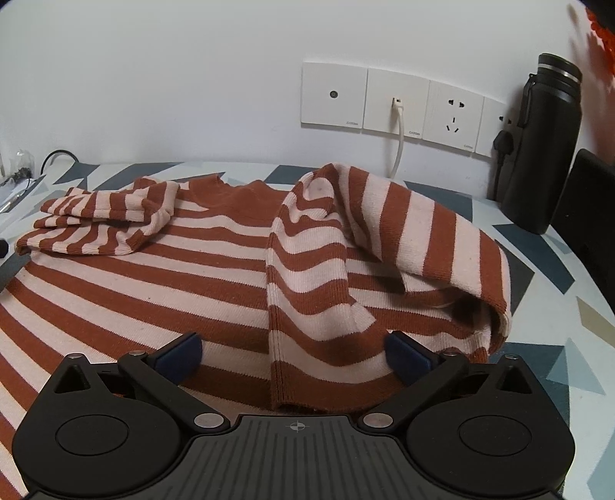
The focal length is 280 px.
Which is more close to camera, the spot at 302,282 or the spot at 207,223?

the spot at 302,282

Would you say the spot at 334,300 lies more than 320 mm from where the camera is?

no

Work out how far the spot at 100,154 is from the camera's viewpoint. A rough figure will do.

438 mm

In this photo, does the spot at 296,155 lie less than 200 mm from the point the shot was taken from?

no

How distant is the spot at 207,223 from the spot at 334,300? A rough figure will do.

148 mm

Who's closer to the camera, the spot at 392,294 or the spot at 313,165?

the spot at 392,294

Now find how far the spot at 296,155 is from the spot at 313,165. A rough figure will do.

29 mm

Kindly provide the distance between the spot at 100,154 and the spot at 302,282. A rough figure will do.

522 mm

